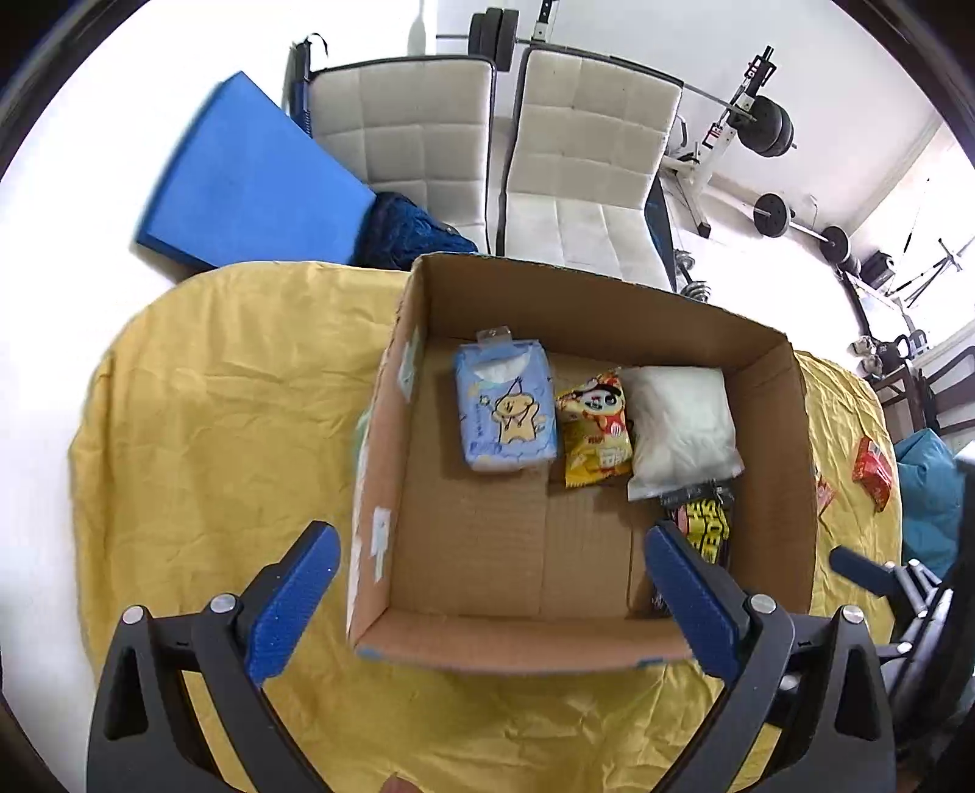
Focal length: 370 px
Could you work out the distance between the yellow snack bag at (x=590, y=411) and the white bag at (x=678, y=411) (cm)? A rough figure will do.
They're about 7 centimetres apart.
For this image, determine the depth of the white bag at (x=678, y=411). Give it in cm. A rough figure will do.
Roughly 27 centimetres from the viewpoint.
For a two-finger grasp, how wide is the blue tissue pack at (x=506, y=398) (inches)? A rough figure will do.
My estimate is 3 inches.
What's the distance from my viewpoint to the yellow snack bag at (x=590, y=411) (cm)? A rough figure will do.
About 27 centimetres.
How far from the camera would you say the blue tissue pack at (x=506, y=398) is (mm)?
Approximately 274 millimetres.
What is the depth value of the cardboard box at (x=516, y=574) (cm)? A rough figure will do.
The cardboard box at (x=516, y=574) sits about 27 centimetres away.
